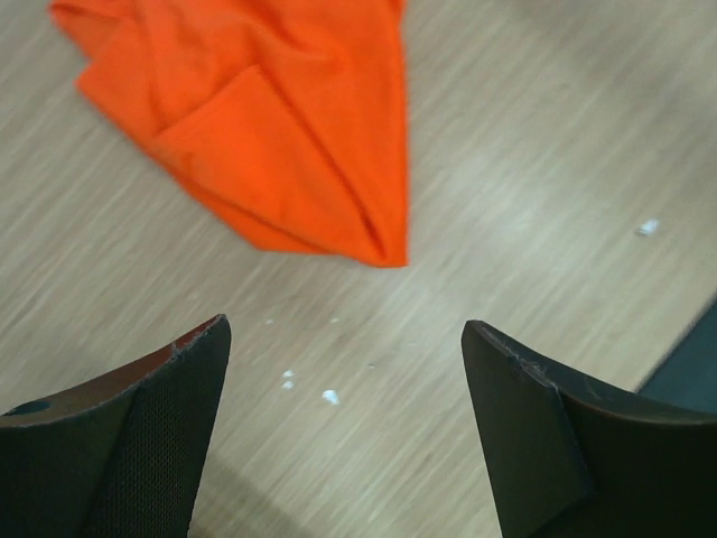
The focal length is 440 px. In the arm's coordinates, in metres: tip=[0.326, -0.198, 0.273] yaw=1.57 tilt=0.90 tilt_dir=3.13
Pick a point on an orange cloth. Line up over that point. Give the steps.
Orange cloth: pixel (267, 103)
Going straight down, the gripper lands at: (347, 298)
Error right in the picture ≈ -0.069 m
Error up in the picture ≈ 0.166 m
Picture right, in the arm's axes = (cos(yaw), sin(yaw)) = (cos(1.57), sin(1.57)) = (0.001, 1.000)
Picture up, in the arm's axes = (-sin(yaw), cos(yaw)) = (-1.000, 0.001)
Move = error right × picture right + error up × picture up = -0.069 × (0.001, 1.000) + 0.166 × (-1.000, 0.001) = (-0.166, -0.069) m
Goal = tip + move = (0.326, -0.198) + (-0.166, -0.069) = (0.160, -0.267) m
Distance to move = √((-0.166)² + (-0.069)²) = 0.180 m
Lined up to begin with (within 0.02 m)? 0.180 ≥ 0.02, so no
